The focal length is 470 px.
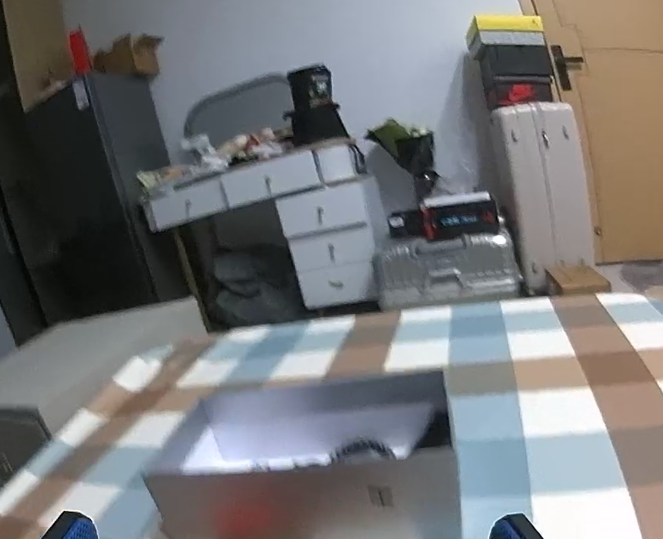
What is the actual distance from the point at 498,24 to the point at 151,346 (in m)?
1.615

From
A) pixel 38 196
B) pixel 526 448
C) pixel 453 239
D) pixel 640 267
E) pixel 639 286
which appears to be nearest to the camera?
pixel 526 448

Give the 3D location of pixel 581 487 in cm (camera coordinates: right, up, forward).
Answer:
(15.8, -12.3, 23.5)

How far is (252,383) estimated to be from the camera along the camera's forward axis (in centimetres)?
49.8

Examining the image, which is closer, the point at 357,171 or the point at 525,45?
the point at 525,45

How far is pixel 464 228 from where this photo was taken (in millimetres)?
1465

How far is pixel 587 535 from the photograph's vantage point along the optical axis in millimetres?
198

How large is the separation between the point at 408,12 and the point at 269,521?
2.201 metres

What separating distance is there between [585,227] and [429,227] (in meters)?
0.601

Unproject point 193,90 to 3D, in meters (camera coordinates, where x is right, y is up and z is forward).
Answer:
(-0.685, 0.968, 2.257)

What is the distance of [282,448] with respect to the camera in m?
0.330

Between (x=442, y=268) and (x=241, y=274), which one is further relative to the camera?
(x=241, y=274)

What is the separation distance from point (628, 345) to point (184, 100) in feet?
7.759

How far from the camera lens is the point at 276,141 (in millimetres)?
1957

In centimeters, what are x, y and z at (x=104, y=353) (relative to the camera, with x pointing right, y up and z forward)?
(-31.5, -10.6, 59.1)

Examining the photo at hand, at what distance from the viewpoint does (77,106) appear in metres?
1.878

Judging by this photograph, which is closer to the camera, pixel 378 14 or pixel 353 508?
pixel 353 508

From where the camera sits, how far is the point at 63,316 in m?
2.321

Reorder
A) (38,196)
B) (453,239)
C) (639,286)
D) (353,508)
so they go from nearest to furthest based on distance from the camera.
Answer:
1. (353,508)
2. (453,239)
3. (639,286)
4. (38,196)

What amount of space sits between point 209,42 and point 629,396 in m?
2.404

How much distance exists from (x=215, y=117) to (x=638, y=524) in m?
2.328

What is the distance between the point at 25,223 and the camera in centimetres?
222.3

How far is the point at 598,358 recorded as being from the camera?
382mm
